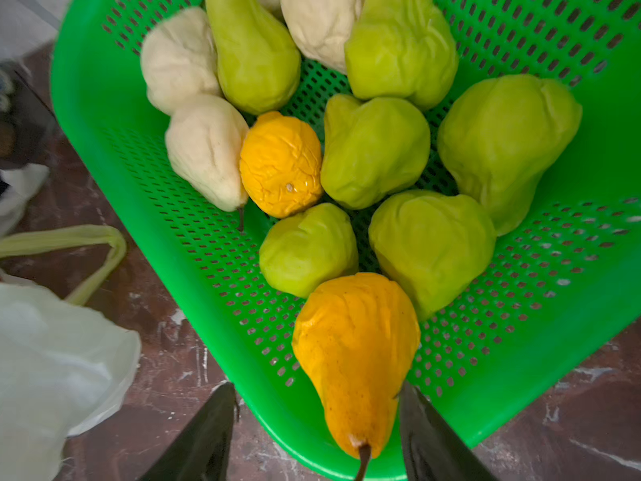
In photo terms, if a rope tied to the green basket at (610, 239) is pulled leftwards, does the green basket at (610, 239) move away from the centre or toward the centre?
toward the centre
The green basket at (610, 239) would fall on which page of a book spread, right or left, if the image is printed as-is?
right
